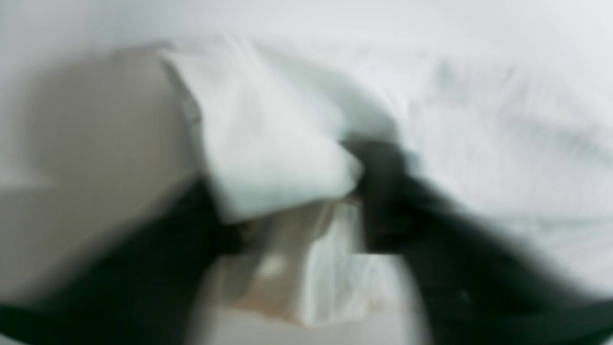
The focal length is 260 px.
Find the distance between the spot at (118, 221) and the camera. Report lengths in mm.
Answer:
111
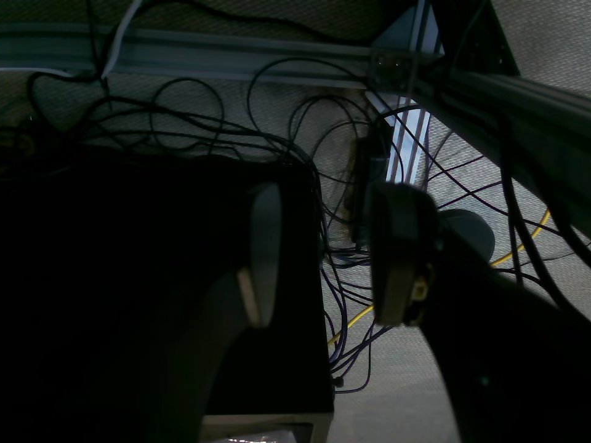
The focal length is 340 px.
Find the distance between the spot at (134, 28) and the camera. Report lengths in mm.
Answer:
579
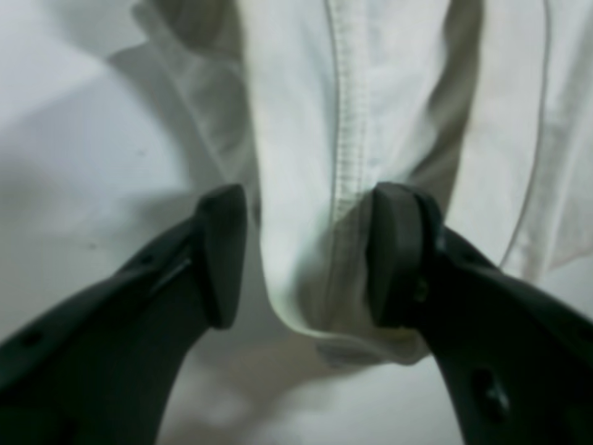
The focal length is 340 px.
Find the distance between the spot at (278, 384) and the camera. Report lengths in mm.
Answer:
133
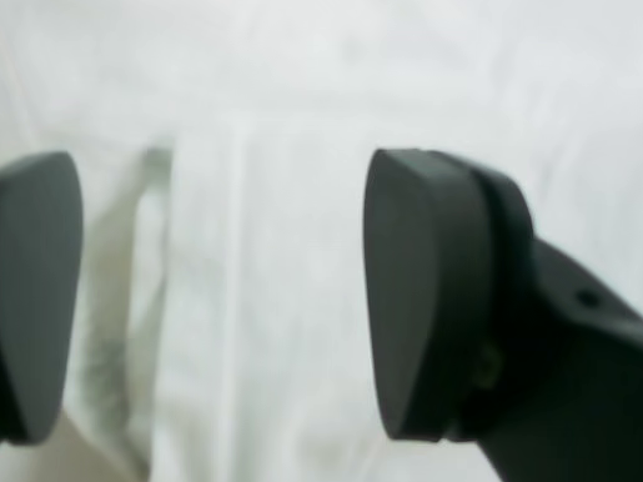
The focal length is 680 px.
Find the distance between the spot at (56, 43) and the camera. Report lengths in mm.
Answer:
236
